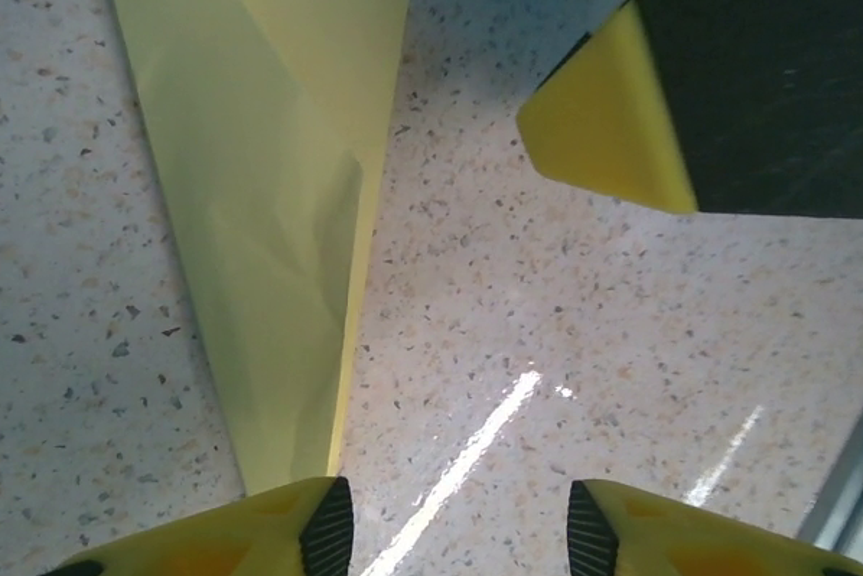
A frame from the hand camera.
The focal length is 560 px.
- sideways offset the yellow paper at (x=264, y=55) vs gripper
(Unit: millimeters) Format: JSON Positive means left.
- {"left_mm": 55}
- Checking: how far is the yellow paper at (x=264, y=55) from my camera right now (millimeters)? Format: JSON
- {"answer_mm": 154}
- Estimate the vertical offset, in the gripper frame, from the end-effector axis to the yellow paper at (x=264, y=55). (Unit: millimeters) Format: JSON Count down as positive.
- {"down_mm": -63}
